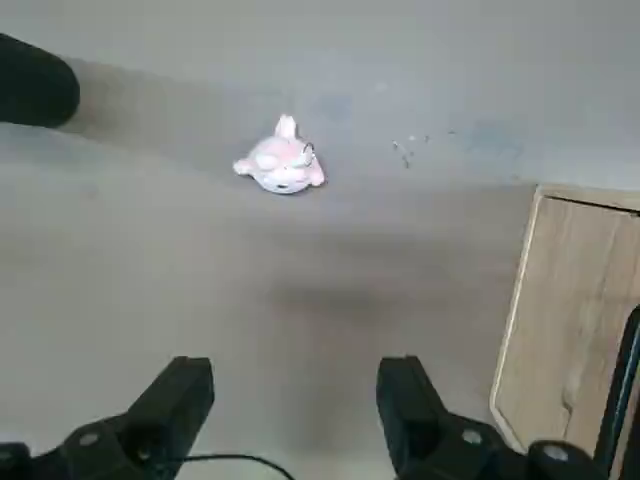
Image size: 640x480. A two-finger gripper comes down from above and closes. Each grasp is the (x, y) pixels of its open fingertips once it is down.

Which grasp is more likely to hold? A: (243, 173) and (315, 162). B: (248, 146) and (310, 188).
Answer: B

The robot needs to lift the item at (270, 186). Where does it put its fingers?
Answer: [[268, 129], [289, 197]]

